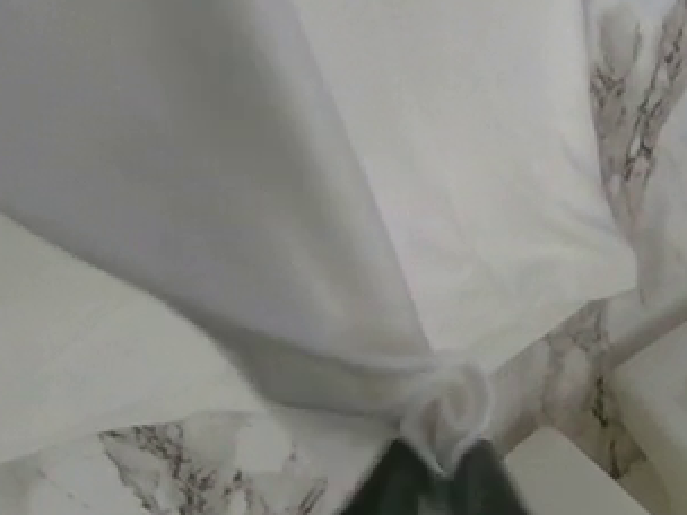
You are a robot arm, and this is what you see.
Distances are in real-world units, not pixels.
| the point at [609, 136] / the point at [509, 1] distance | 6cm |
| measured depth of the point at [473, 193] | 23cm |
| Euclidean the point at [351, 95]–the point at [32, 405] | 11cm |
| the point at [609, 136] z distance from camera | 25cm |
